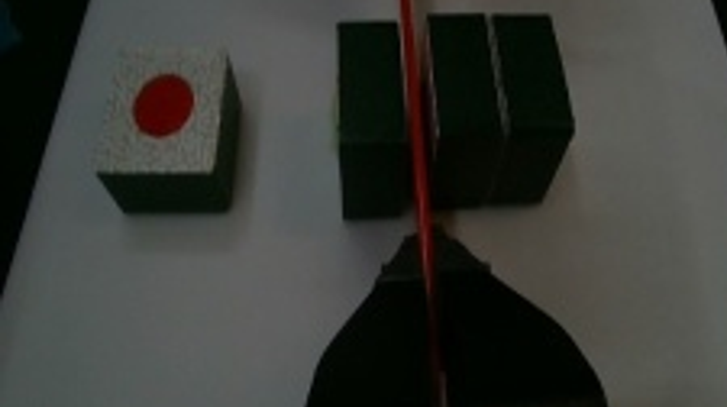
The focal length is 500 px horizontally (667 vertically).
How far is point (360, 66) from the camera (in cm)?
15.1
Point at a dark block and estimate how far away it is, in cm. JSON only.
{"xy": [376, 172], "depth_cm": 15.3}
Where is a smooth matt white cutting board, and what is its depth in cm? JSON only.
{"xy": [156, 373], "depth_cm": 15.4}
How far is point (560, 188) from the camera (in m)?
0.192
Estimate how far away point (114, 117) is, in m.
0.158
